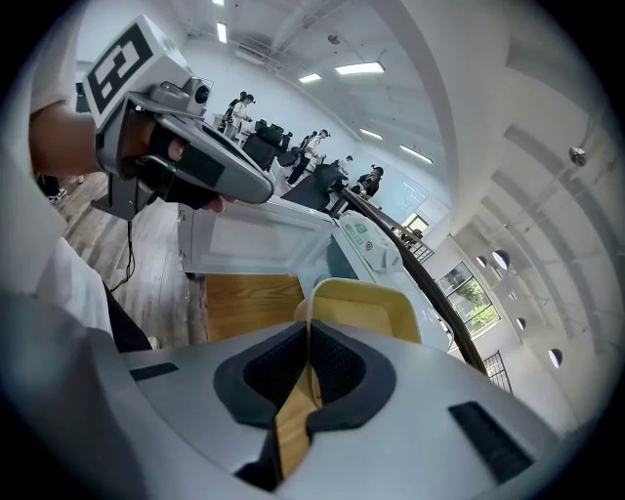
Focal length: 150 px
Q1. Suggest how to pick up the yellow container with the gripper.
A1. Pinch its rim gently and keep it level

Q2. depth from camera for the container at x=365, y=304
Use mm. Tell me briefly.
A2. That's 166 millimeters.

Q3. From the camera, how far is point x=248, y=231? Use mm. Tell me briefly.
A3. It's roughly 321 millimeters from the lens.

Q4. Is point x=204, y=254 more distant from the camera than 100 millimeters? (yes/no)
A4. Yes

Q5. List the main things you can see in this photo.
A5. A black-tipped gripper, a yellow container, a wooden surface, a hand-held device with a black-and-white marker, people in the background, ceiling lights and a window.

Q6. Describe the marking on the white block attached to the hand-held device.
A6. A black-and-white square marker pattern

Q7. Tell me how far into the scene point x=441, y=184 sits, measured from the camera. Use mm. Tell me briefly.
A7. Close to 3479 millimeters.

